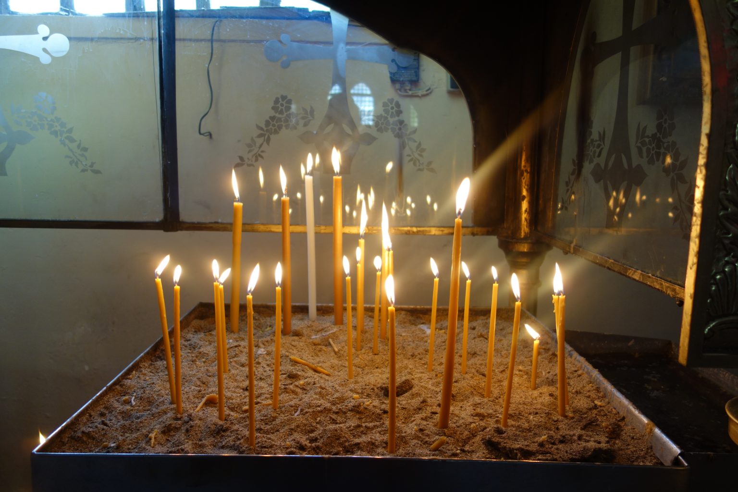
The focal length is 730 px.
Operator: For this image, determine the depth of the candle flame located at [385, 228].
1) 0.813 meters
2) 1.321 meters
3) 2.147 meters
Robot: 1
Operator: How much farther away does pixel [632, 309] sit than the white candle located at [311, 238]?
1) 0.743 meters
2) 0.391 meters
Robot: 2
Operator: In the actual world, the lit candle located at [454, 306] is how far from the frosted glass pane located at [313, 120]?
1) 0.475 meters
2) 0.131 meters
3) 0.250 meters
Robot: 1
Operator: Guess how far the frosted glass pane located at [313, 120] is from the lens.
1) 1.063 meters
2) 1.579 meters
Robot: 1
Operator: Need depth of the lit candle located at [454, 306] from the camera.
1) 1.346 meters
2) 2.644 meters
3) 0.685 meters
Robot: 3
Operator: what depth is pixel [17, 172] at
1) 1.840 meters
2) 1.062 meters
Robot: 2
